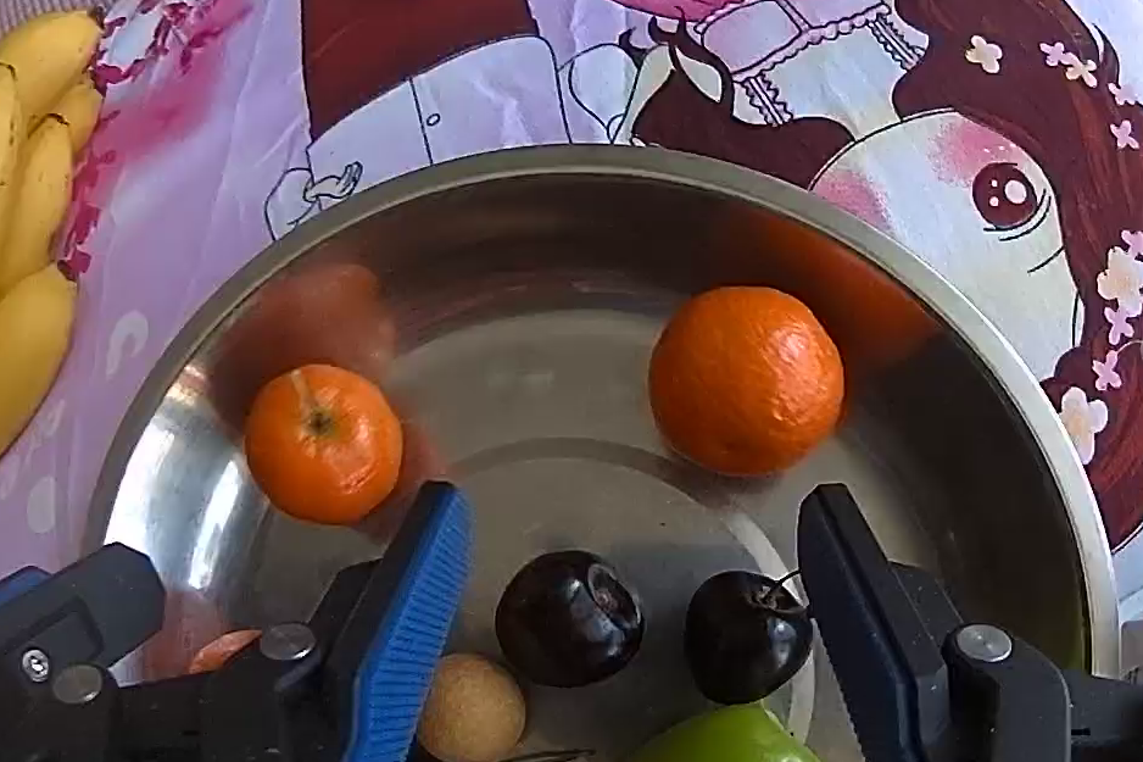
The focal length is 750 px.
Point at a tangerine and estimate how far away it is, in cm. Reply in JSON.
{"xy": [745, 378], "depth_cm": 15.6}
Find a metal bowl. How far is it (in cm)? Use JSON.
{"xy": [507, 290], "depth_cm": 20.1}
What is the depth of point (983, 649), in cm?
7.3
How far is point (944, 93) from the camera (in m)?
0.212
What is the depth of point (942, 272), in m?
0.191
